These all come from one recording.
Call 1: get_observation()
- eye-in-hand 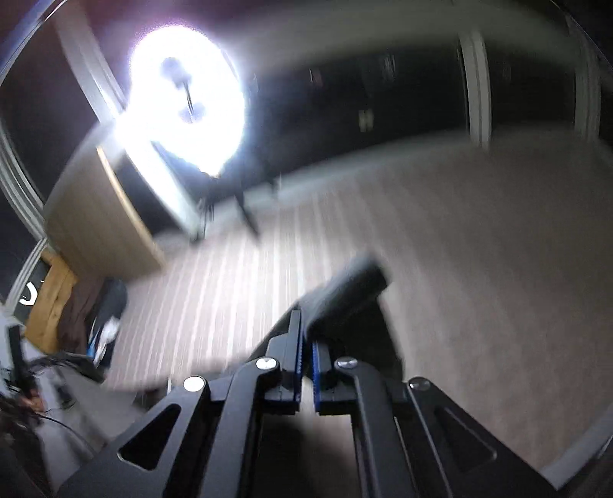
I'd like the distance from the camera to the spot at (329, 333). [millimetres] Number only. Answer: 102
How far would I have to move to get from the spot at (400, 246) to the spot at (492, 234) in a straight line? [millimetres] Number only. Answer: 195
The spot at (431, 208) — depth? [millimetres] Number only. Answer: 436
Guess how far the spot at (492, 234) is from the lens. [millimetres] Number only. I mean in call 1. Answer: 344
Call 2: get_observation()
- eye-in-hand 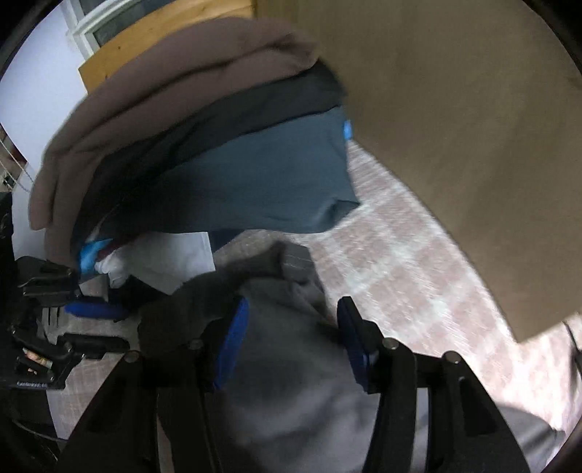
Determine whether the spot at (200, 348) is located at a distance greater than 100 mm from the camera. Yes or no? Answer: no
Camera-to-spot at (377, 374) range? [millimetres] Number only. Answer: 74
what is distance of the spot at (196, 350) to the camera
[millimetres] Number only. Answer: 75
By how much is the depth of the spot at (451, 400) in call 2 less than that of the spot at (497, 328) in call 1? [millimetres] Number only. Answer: 205
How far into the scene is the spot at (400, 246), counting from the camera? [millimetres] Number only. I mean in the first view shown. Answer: 402
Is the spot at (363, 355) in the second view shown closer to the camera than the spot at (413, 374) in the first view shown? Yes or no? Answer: yes
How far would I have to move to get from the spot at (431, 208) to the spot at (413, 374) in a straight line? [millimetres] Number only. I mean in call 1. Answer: 331
